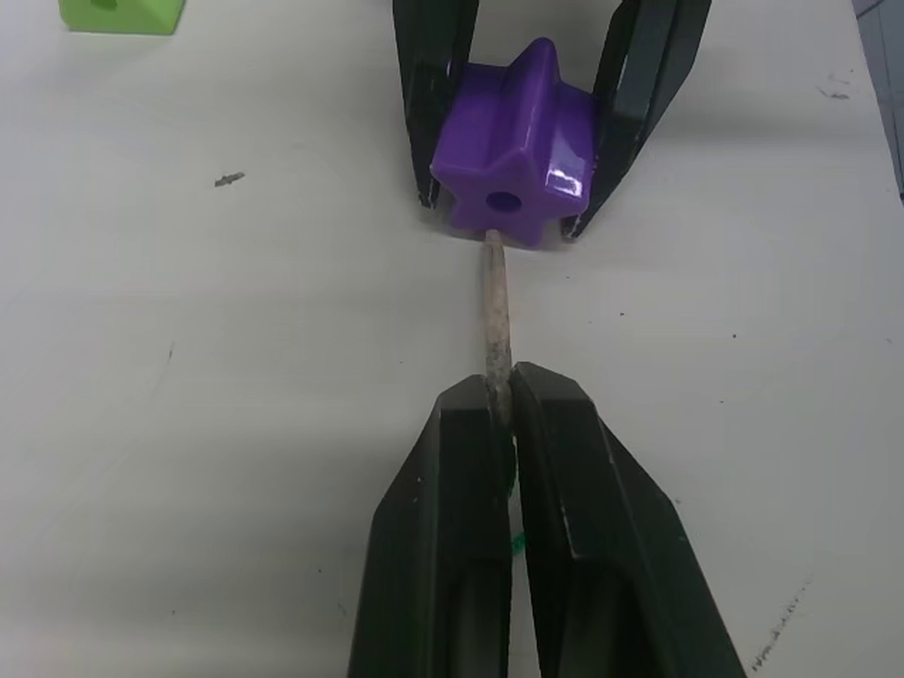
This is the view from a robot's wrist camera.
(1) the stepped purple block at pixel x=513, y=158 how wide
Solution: I'd estimate 3.1 centimeters.
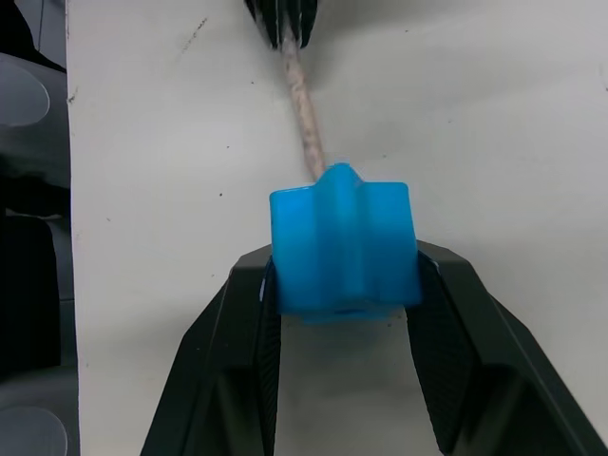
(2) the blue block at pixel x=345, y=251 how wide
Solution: I'd estimate 3.1 centimeters.
